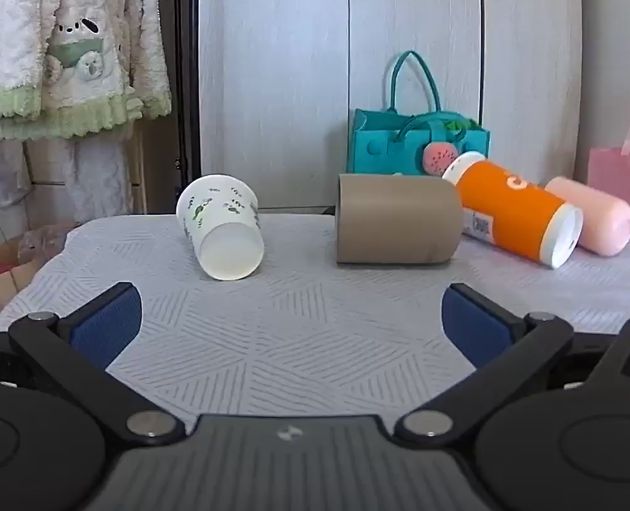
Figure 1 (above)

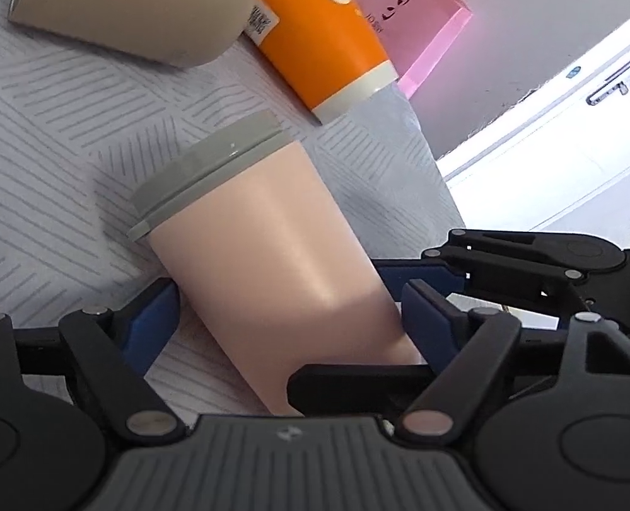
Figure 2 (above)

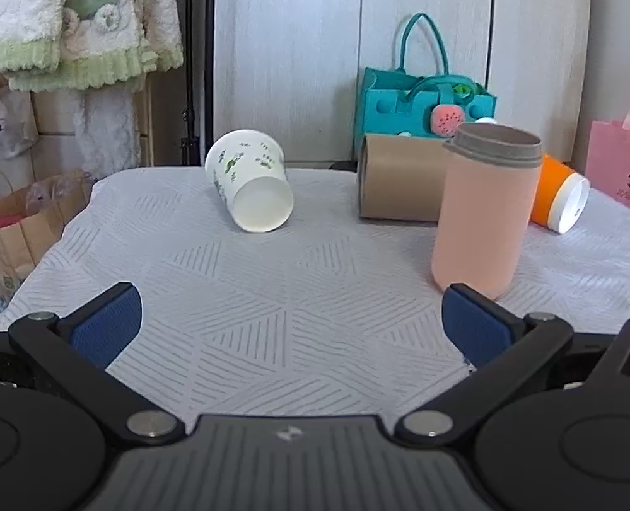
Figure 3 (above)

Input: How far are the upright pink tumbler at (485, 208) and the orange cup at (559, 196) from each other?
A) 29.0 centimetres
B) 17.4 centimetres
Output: B) 17.4 centimetres
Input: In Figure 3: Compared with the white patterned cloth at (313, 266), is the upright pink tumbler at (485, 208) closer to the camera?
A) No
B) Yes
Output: B) Yes
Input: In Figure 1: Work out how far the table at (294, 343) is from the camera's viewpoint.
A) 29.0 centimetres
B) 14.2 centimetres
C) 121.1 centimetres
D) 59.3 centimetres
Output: A) 29.0 centimetres
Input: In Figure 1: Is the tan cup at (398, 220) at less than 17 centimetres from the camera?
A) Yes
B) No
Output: B) No
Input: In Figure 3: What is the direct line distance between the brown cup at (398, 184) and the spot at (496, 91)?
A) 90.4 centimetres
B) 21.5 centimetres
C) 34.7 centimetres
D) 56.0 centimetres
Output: A) 90.4 centimetres
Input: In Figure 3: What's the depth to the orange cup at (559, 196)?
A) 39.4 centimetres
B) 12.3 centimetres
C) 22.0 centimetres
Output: A) 39.4 centimetres
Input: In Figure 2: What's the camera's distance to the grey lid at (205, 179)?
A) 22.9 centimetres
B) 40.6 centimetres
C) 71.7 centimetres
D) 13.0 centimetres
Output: D) 13.0 centimetres
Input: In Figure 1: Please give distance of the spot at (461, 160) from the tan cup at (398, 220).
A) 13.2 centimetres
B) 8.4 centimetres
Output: A) 13.2 centimetres
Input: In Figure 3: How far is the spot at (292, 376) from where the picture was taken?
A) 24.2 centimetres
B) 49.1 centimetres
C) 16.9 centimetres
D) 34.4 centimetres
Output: A) 24.2 centimetres
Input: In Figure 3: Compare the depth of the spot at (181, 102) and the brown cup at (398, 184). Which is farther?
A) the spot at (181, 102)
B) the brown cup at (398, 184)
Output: A) the spot at (181, 102)
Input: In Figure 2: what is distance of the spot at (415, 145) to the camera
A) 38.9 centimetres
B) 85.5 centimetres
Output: A) 38.9 centimetres
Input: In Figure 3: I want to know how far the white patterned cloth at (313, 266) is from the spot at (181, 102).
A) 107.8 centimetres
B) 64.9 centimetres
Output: A) 107.8 centimetres
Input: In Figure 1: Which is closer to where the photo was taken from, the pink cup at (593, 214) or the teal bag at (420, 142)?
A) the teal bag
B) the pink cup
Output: B) the pink cup
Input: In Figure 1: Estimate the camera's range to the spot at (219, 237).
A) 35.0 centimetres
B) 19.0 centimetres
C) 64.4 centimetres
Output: A) 35.0 centimetres
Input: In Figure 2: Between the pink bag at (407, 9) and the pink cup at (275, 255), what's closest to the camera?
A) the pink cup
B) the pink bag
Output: A) the pink cup
